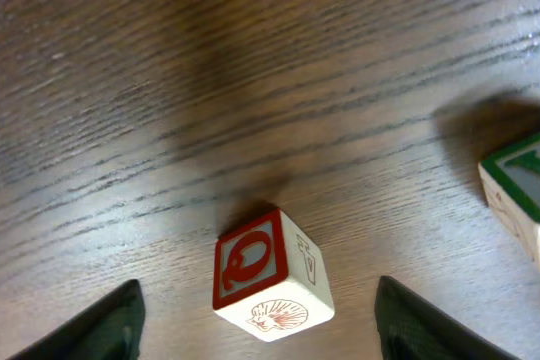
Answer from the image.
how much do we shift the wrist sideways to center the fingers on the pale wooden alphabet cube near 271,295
That's 0.4 cm to the right.
